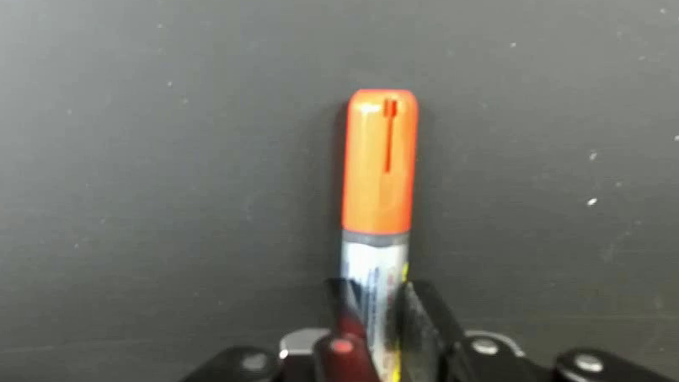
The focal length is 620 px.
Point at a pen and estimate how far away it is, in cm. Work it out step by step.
Pixel: (378, 167)
Opposite edges: (341, 237), (409, 241)
Size in pixels = sqrt((409 - 341)^2 + (241 - 237)^2) = 68 px
Actual size ≈ 1.9 cm
Depth = focal length * actual size / size in pixels = 620 * 1.9 / 68 = 17.3 cm
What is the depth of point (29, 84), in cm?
16.6
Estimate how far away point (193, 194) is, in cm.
17.6
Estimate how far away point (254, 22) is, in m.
0.163
